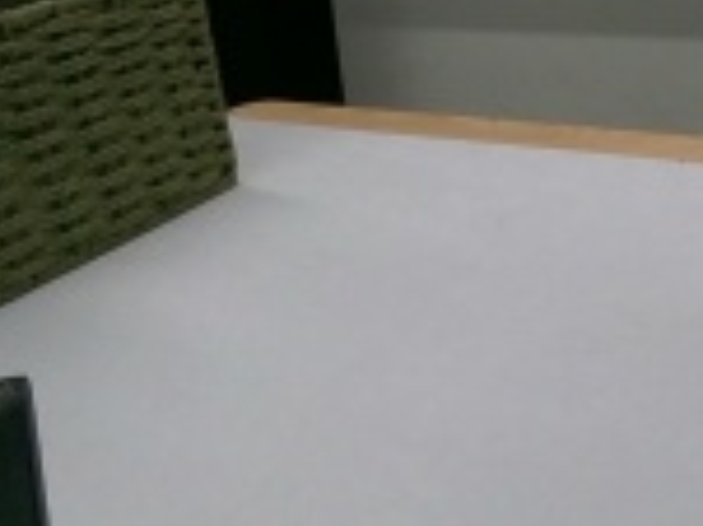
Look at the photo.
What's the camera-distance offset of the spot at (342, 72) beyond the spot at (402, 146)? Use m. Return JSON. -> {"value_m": 1.234}
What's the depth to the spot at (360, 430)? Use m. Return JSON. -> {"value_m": 0.326}
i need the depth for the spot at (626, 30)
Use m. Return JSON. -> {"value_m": 1.601}
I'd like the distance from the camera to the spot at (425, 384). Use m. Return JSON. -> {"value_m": 0.345}
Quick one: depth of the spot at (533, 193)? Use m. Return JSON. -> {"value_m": 0.493}
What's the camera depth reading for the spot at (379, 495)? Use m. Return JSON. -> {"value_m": 0.292}
